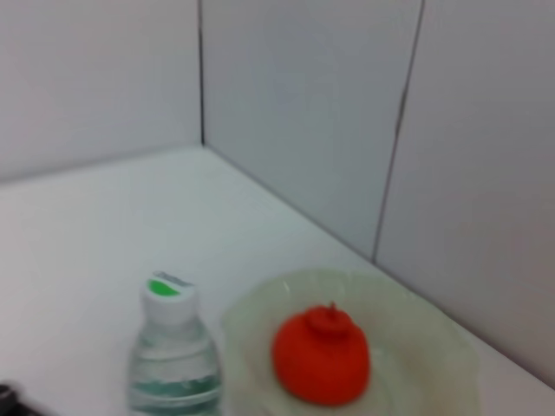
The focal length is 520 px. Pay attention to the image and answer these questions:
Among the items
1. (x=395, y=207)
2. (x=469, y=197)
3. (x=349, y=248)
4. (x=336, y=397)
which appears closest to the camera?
(x=336, y=397)

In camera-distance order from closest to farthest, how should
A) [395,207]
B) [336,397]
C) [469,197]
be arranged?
[336,397]
[469,197]
[395,207]

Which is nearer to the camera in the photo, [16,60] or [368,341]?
[368,341]

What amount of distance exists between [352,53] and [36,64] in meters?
0.422

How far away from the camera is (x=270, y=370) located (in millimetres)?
458

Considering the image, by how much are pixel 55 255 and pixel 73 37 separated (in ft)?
1.001

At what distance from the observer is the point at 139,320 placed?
0.516 meters

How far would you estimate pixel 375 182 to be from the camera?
0.595 metres

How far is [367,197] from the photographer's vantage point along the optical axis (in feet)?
2.010

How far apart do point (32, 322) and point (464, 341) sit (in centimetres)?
39.5

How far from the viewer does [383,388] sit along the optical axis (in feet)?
1.514

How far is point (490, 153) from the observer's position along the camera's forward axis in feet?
1.538

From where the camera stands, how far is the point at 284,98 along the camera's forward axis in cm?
68.0

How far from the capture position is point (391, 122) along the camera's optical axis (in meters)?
0.549

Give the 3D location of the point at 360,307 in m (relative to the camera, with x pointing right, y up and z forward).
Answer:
(0.075, -0.096, 0.515)

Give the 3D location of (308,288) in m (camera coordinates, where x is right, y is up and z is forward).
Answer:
(0.024, -0.077, 0.511)

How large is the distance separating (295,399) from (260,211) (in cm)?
31.3

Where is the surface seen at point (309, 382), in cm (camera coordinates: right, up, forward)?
(2.1, -14.2, 43.2)

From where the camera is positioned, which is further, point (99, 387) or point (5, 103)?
point (5, 103)

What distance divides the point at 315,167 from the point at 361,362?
0.294 meters

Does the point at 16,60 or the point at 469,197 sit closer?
the point at 469,197

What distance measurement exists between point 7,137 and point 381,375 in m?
0.581

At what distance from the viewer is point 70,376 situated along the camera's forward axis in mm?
452
